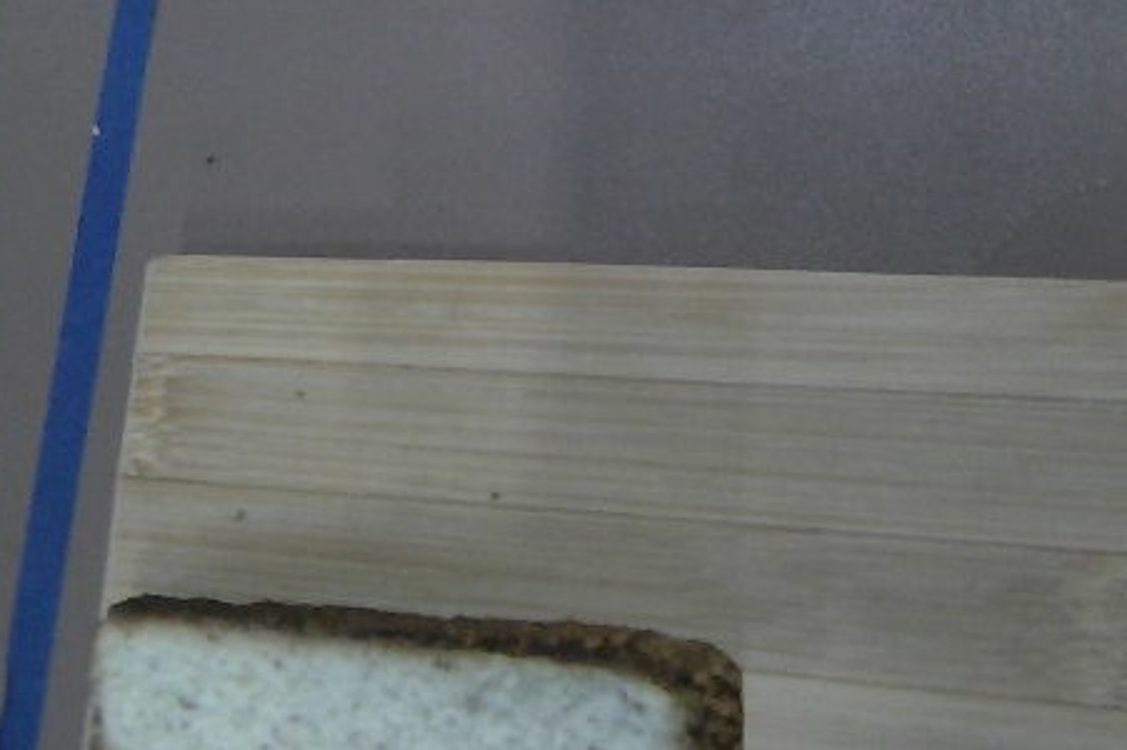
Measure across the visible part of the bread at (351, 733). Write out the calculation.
Physical span ≈ 9.1 cm
Edges: (91, 733), (743, 733)
Span in the image = 743 − 91 = 652 px
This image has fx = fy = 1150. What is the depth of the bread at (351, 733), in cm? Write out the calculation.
Distance from the camera = focal length × physical span ÷ span in the image = 1150 × 9.1 ÷ 652 = 16.1 cm
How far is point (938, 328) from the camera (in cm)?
18.9
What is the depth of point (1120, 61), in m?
0.21
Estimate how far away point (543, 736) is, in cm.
14.7
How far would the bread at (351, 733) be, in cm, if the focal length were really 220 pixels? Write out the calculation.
Distance from the camera = focal length × physical span ÷ span in the image = 220 × 9.1 ÷ 652 = 3.1 cm
